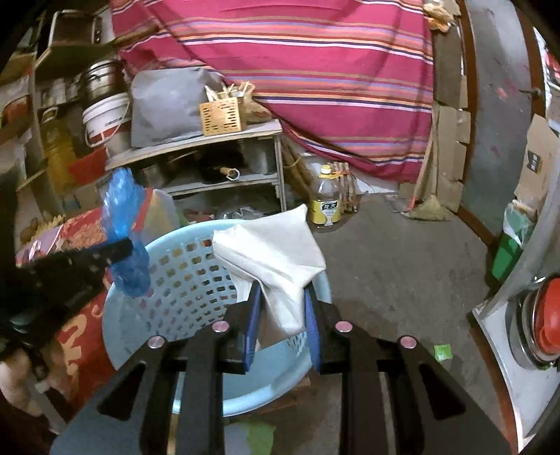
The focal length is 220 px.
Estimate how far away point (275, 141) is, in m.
0.711
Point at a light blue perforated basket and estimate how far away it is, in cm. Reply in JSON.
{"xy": [191, 293], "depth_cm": 32.4}
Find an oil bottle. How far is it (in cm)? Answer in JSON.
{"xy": [323, 214], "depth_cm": 104.8}
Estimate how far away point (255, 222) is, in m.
0.137
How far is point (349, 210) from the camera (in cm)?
125.4
